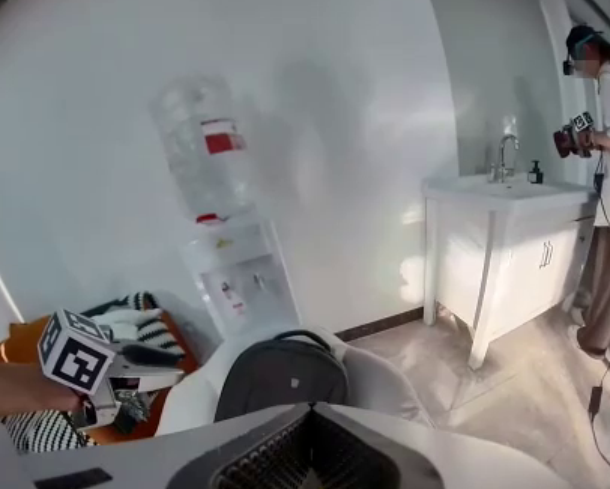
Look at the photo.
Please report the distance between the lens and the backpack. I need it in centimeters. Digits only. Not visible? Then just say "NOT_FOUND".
48.8
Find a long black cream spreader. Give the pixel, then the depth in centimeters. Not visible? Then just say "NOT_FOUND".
NOT_FOUND
